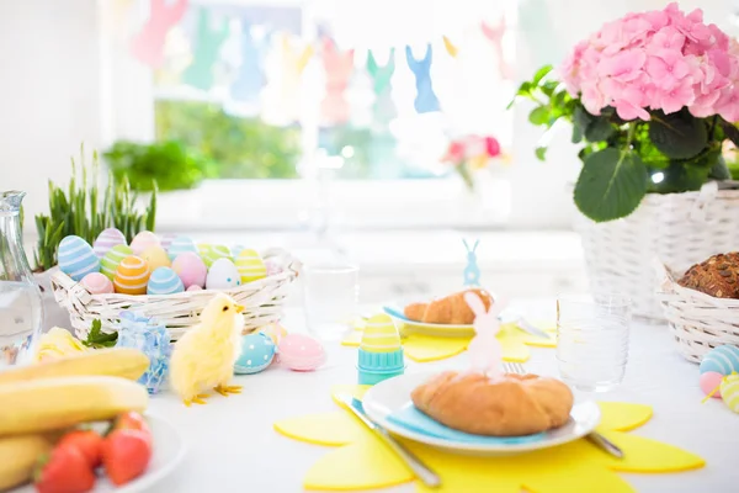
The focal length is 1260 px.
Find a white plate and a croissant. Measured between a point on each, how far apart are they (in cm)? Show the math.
White plate: at (407, 383), depth: about 124.3 cm
Croissant: at (495, 403), depth: about 111.5 cm
Difference in the image plane: about 7.5 cm
Depth difference = 124.3 - 111.5 = 12.8 cm
Total distance = sqrt(difference in the image plane^2 + depth difference^2) = sqrt(7.5^2 + 12.8^2) = 14.8 cm
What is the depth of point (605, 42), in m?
1.554
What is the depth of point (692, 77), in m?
1.494
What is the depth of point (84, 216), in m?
1.585
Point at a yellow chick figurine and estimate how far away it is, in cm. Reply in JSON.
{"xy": [208, 351], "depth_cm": 125.3}
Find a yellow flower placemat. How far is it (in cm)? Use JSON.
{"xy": [460, 344], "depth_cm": 150.3}
